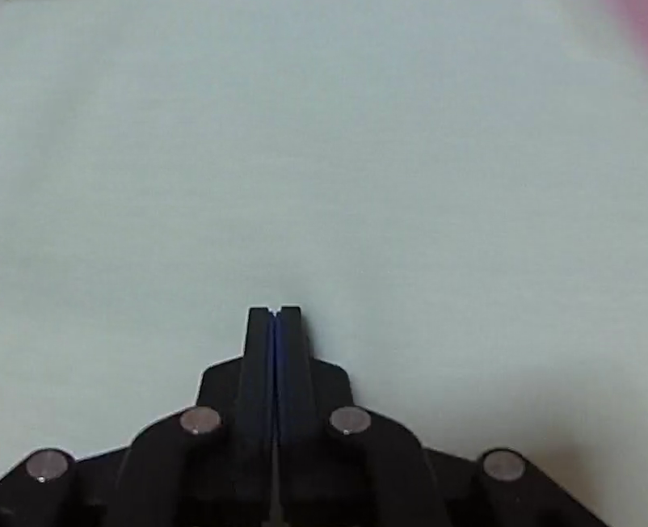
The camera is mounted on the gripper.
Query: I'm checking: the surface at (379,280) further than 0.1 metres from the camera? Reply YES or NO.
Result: YES.
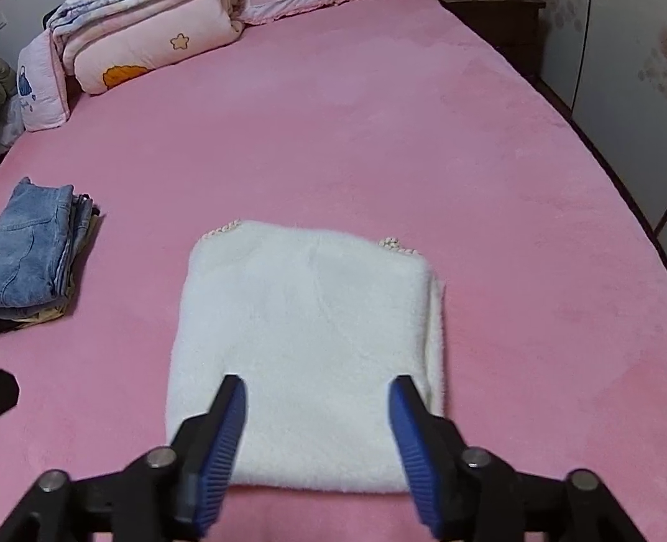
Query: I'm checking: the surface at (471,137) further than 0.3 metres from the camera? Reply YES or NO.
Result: YES.
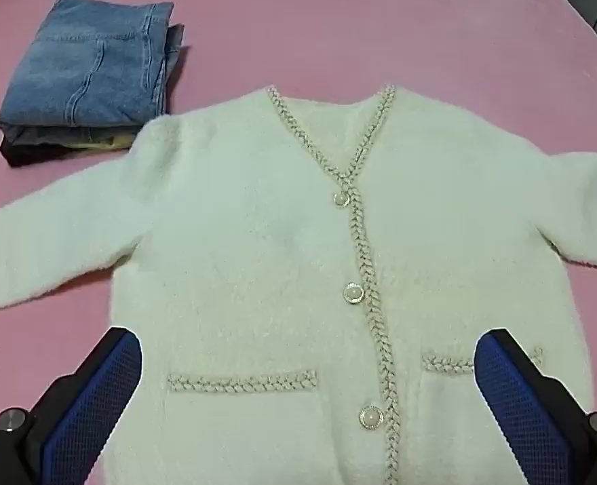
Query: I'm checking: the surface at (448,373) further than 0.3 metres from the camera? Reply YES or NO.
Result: YES.
